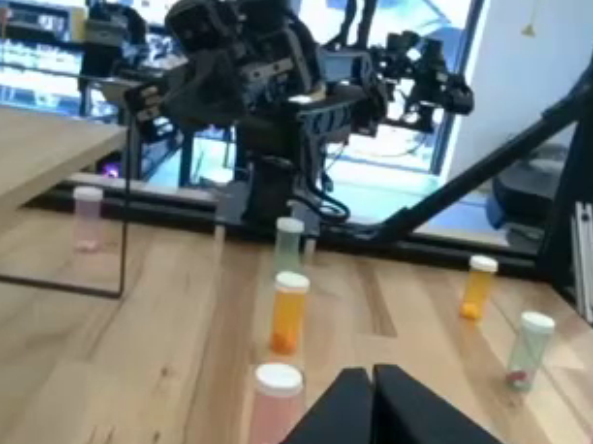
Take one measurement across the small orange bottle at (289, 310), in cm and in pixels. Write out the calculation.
True size ≈ 6.8 cm
Edges: (286, 354), (293, 273)
Size in the image = √((293 − 286)² + (354 − 273)²) = 81 px
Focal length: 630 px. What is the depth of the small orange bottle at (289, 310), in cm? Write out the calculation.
Depth = focal length × true size / size in the image = 630 × 6.8 / 81 = 52.9 cm
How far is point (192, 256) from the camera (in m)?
0.670
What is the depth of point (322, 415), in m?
0.084
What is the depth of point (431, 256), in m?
0.779
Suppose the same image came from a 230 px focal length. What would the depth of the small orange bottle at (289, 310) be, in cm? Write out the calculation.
Depth = focal length × true size / size in the image = 230 × 6.8 / 81 = 19.3 cm
